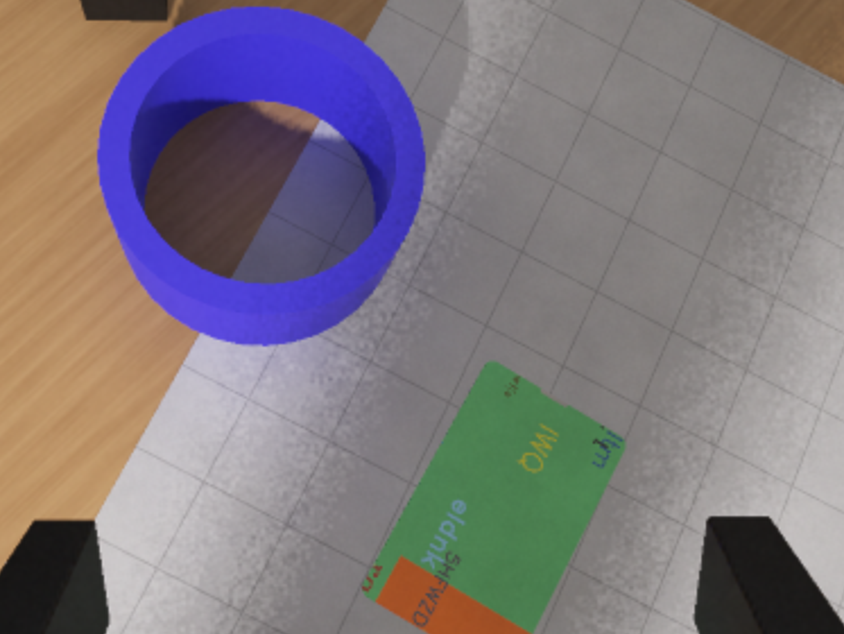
> Do the fingers need to come up or go down in the wrist cam's view to aim at the roll of tape at (261, 73)?
up
> Relative to the gripper, how far over to the left or right is the card at (494, 519)?
0.032 meters to the right
> How far are the gripper fingertips from the surface at (168, 189)?
0.231 meters
> Side offset from my fingertips to the roll of tape at (261, 73)?
0.043 meters to the left
> If the hand keeps moving straight where it points, how far until the fingertips are level with the card at (494, 519)?
0.166 meters
